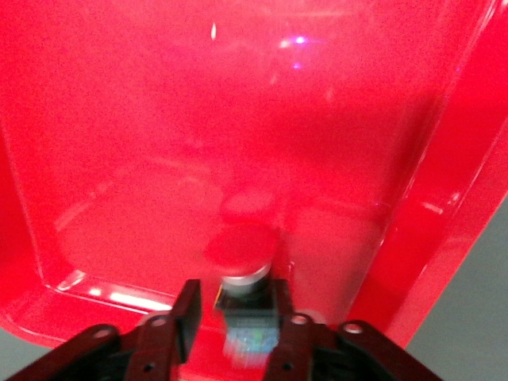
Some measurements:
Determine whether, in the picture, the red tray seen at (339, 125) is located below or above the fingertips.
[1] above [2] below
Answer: 1
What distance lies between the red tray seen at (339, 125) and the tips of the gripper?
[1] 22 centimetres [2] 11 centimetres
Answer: 2
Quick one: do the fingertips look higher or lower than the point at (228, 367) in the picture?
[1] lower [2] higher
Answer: 2
